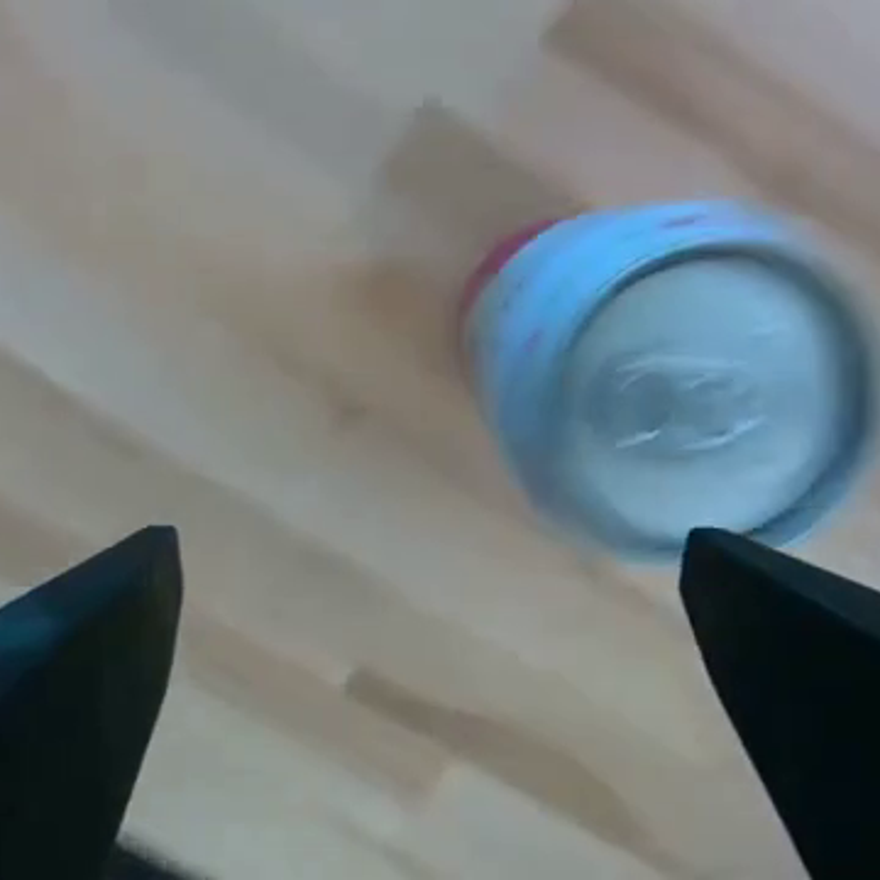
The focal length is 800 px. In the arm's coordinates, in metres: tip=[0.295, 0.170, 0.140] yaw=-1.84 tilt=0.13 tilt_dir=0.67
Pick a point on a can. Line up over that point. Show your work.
Can: pixel (678, 358)
Spot straight below the gripper: (462, 364)
Error right in the picture ≈ 0.034 m
Error up in the picture ≈ 0.025 m
Picture right, in the arm's axes = (cos(yaw), sin(yaw)) = (cos(-1.84), sin(-1.84)) = (-0.266, -0.964)
Picture up, in the arm's axes = (-sin(yaw), cos(yaw)) = (0.964, -0.266)
Move = error right · picture right + error up · picture up = 0.034 · (-0.266, -0.964) + 0.025 · (0.964, -0.266) = (0.015, -0.039) m
Goal = tip + move = (0.295, 0.170) + (0.015, -0.039) = (0.310, 0.131) m
Distance to move = √(0.015² + (-0.039)²) = 0.042 m
Lined up already (within 0.02 m)? 0.042 ≥ 0.02, so no
